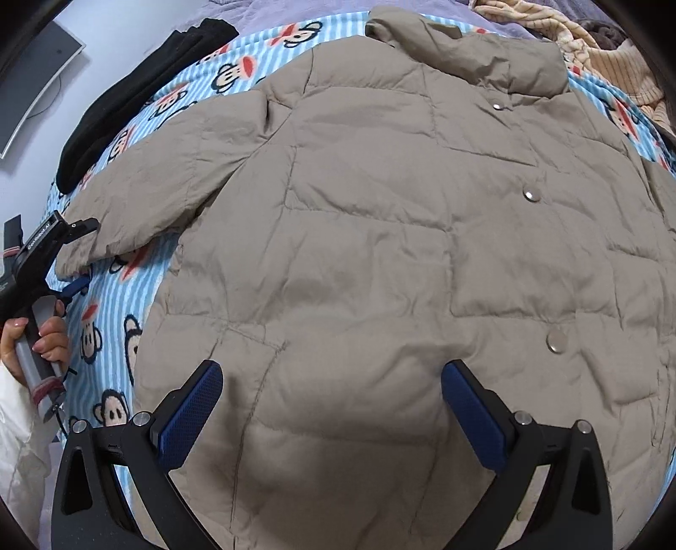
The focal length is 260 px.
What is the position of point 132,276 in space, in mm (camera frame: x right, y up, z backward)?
(-202, 12, -204)

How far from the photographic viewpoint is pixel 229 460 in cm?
11.5

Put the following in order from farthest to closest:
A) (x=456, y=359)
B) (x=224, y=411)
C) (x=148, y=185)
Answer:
1. (x=148, y=185)
2. (x=224, y=411)
3. (x=456, y=359)

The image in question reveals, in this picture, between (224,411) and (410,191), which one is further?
(410,191)

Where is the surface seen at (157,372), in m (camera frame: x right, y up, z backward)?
(-0.115, -0.055, -0.137)

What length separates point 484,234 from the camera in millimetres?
128

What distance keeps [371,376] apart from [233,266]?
102mm

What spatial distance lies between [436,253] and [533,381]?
0.086m

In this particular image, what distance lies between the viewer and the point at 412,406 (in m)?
0.097

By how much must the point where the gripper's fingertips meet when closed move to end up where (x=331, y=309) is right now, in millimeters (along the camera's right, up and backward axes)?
(-1, 26, -1)

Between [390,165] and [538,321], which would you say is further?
[390,165]

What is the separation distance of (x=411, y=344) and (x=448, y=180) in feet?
0.355

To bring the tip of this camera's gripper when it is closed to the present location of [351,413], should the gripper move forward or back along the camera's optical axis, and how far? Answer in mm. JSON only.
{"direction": "back", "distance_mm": 25}

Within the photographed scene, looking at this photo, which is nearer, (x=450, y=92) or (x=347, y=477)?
(x=347, y=477)

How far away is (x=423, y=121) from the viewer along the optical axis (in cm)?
15.7

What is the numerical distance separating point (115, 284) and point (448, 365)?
0.994 ft

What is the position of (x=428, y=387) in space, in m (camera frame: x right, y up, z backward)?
(0.041, -0.042, -0.099)

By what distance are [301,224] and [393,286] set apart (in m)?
0.064

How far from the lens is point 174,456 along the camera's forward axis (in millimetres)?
61

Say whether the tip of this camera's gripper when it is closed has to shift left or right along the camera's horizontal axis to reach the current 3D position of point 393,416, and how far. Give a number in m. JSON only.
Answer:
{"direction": "right", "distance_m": 0.025}

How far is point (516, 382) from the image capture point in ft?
0.297

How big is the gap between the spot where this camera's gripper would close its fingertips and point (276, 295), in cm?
4.6

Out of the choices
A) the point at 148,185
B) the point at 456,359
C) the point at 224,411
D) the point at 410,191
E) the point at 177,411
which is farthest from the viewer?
the point at 148,185

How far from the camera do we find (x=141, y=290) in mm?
197

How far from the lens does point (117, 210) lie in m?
0.199

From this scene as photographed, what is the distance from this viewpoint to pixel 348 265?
0.136m

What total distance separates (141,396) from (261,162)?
0.623 ft
